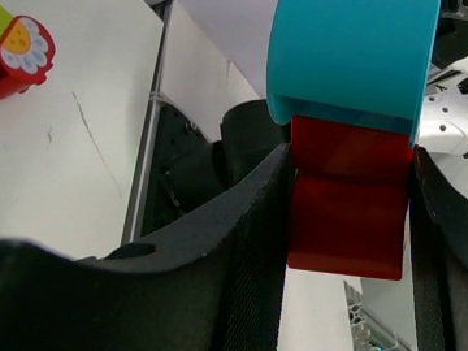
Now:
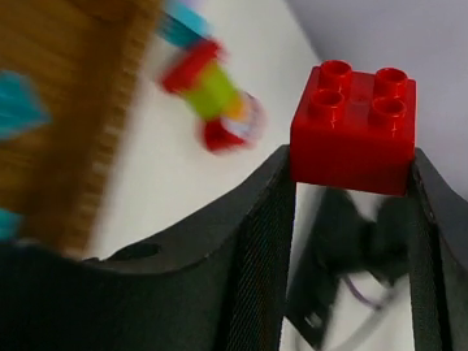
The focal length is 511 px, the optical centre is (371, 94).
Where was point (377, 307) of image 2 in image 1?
hidden
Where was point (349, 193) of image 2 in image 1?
[196, 126]
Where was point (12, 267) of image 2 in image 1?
on the gripper
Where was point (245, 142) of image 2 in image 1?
[43, 81]
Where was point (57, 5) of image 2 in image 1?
out of view
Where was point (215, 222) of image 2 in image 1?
on the gripper
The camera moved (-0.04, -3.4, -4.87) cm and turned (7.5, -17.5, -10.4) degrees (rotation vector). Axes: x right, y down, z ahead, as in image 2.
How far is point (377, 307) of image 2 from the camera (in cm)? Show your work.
In image 1: hidden, so can't triangulate
Estimated depth ≈ 69.5 cm
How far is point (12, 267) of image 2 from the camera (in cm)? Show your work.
In image 1: it moves with the camera, so can't triangulate
Estimated depth ≈ 3.5 cm
